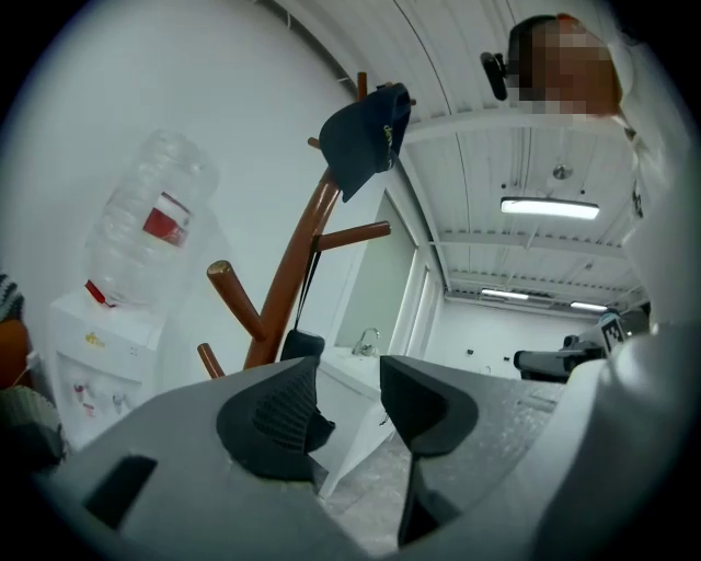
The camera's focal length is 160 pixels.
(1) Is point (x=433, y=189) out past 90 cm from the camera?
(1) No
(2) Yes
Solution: 2
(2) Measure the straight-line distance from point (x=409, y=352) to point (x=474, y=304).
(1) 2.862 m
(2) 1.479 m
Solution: 1
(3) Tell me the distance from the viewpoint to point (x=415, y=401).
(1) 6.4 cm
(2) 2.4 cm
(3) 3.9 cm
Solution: 1
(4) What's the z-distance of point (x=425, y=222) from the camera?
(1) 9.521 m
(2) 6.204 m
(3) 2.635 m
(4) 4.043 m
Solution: 3
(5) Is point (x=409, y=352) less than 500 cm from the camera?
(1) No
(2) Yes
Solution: 2
